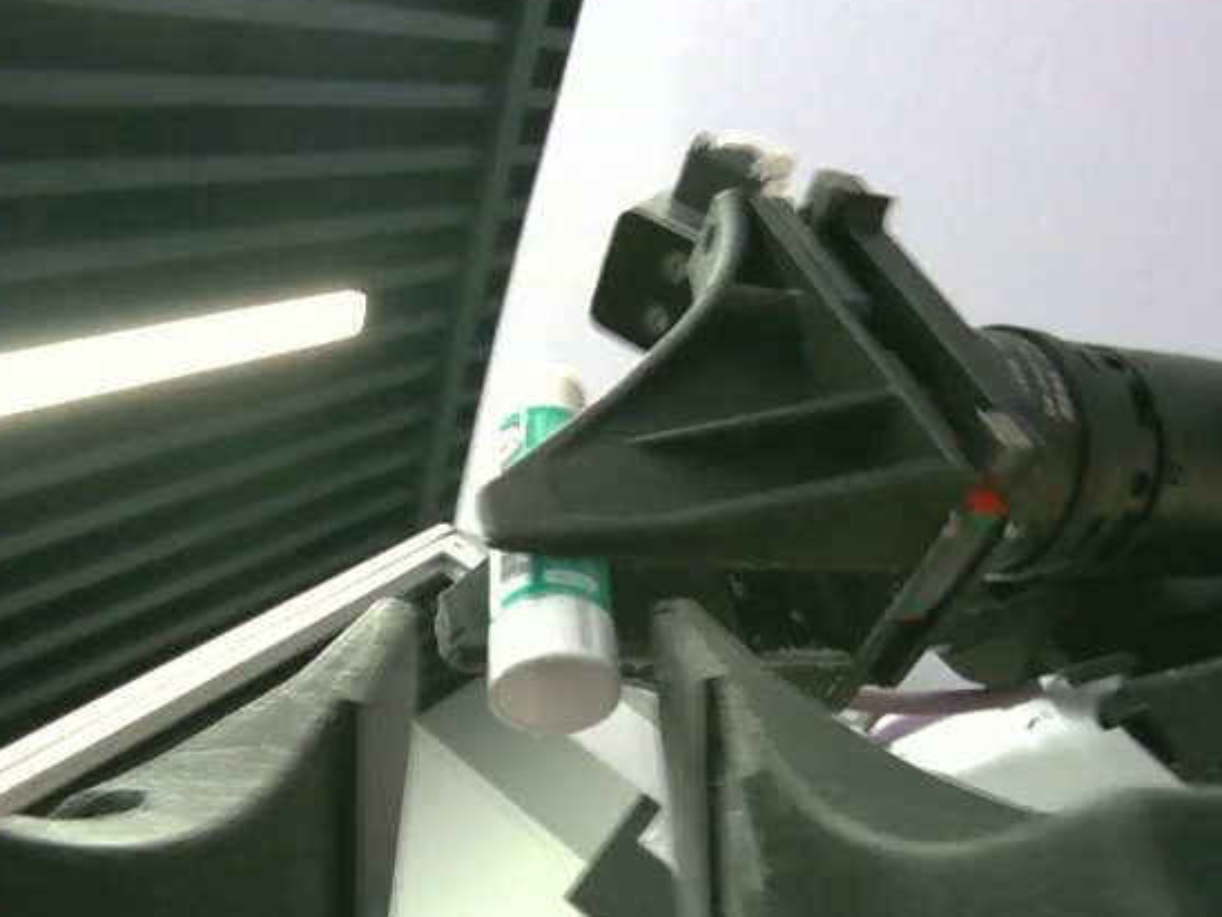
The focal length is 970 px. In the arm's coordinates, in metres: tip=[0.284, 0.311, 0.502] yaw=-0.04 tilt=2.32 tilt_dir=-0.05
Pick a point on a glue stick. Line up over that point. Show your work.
Glue stick: pixel (551, 607)
Going straight down, the gripper lands at: (554, 702)
Offset right in the picture ≈ 0.006 m
Offset up in the picture ≈ -0.011 m (measured in the arm's xy plane; from this camera angle, the point appears above the landing spot)
Picture right, in the arm's axes = (cos(yaw), sin(yaw)) = (cos(-0.04), sin(-0.04)) = (0.999, -0.040)
Picture up, in the arm's axes = (-sin(yaw), cos(yaw)) = (0.040, 0.999)
Move = offset right · picture right + offset up · picture up = 0.006 · (0.999, -0.040) + (-0.011) · (0.040, 0.999) = (0.006, -0.011) m
Goal = tip + move = (0.284, 0.311) + (0.006, -0.011) = (0.290, 0.300) m
Distance to move = √(0.006² + (-0.011)²) = 0.013 m
Lined up to begin with (within 0.02 m)? 0.013 < 0.02, so yes
